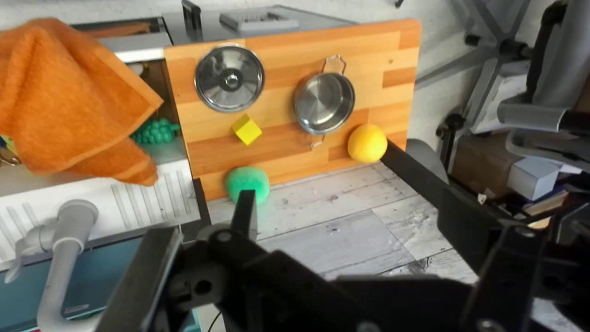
(1) Once the picture is given a quarter turn to the left, is the green sponge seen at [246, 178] positioned higher or lower than the yellow ball?
Solution: lower
(2) Seen from the camera, does reaching the yellow ball from its left put the hand between the green sponge and the yellow ball?
Solution: yes
